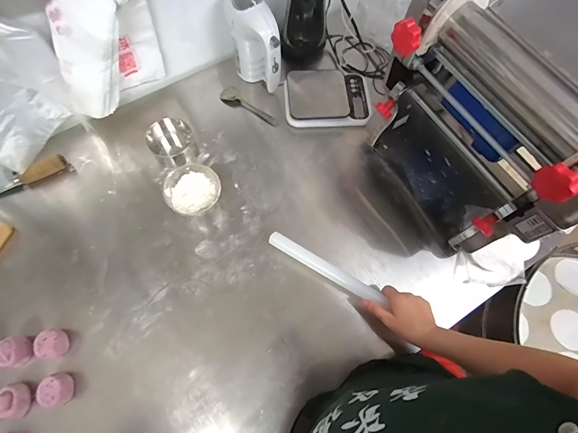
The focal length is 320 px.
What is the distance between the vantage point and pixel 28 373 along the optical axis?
1.862ft

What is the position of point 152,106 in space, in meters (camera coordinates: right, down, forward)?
(-0.330, -0.265, 0.781)

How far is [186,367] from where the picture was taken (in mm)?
565

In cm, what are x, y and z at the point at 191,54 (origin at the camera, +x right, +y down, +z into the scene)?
(-28.6, -47.4, 95.7)

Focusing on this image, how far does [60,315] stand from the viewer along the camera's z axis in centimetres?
59.7

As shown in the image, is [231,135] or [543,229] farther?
[231,135]

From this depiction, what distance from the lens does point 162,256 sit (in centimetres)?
63.7

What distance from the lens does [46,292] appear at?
0.610 meters

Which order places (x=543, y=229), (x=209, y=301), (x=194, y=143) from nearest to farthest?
(x=543, y=229) → (x=209, y=301) → (x=194, y=143)

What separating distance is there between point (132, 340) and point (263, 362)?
243 millimetres

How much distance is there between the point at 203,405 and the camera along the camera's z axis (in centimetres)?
54.0

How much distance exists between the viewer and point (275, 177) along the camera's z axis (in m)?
0.714

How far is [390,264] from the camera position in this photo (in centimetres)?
65.3

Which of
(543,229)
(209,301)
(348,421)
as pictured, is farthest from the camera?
(209,301)

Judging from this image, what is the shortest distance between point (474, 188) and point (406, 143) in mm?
185

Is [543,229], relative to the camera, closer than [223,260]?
Yes

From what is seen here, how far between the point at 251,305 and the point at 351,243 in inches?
9.34

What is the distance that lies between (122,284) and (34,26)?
1.535 ft

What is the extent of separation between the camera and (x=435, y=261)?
2.167ft

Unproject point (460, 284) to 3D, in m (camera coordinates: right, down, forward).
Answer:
(0.348, 0.140, 0.650)

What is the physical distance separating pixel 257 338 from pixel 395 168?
0.533m

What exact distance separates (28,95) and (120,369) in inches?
20.95
